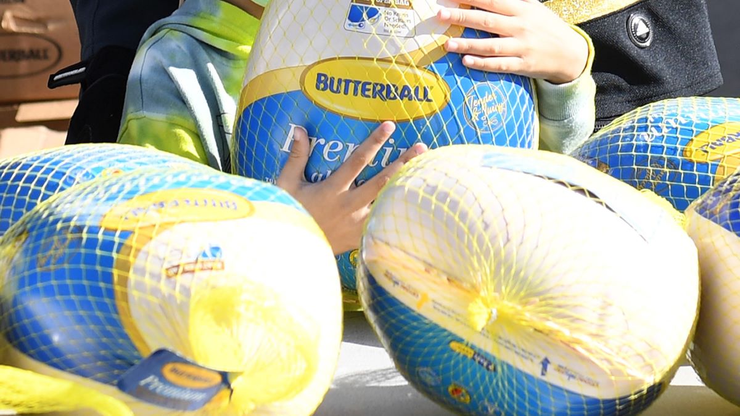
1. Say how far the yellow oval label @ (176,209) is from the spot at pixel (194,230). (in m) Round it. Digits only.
0.03
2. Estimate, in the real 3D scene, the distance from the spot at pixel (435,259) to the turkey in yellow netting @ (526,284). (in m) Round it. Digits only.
0.07
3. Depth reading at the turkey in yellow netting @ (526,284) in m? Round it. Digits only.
1.11
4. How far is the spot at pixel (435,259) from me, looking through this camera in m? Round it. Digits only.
1.13
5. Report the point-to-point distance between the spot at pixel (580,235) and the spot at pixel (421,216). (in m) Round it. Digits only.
0.12
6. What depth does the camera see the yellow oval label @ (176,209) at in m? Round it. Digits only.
1.10
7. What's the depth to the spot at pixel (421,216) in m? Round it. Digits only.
1.14
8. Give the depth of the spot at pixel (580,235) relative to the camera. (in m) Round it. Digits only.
1.12
